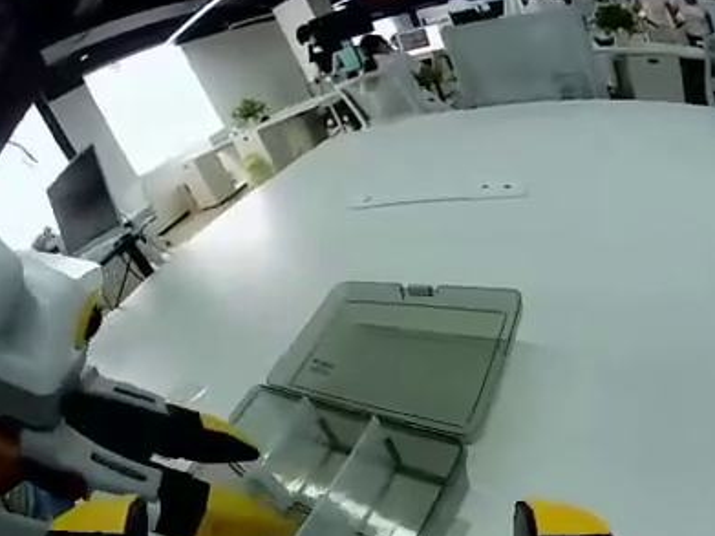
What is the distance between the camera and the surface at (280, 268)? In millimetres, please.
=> 543 millimetres
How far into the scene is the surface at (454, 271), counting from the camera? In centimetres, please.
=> 38.4 centimetres
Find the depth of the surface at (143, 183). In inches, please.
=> 164.7 inches
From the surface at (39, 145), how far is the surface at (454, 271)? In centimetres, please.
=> 444.7 centimetres
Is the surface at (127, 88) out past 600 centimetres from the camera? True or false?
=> false
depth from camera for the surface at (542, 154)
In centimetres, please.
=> 57.7 centimetres
